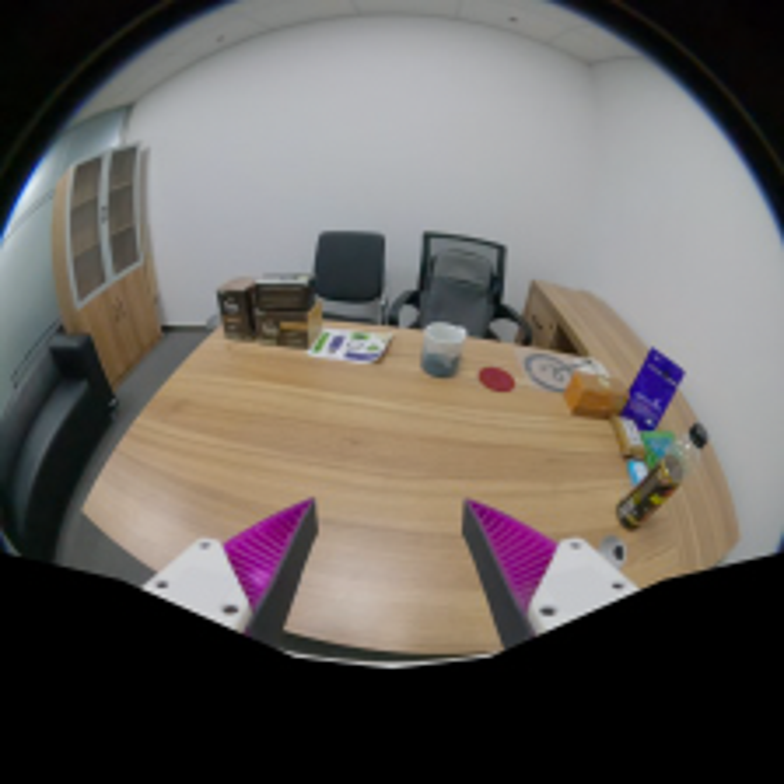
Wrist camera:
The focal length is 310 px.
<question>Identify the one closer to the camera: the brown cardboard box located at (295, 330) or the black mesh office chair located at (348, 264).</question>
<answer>brown cardboard box</answer>
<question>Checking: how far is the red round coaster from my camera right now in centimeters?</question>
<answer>68.5</answer>
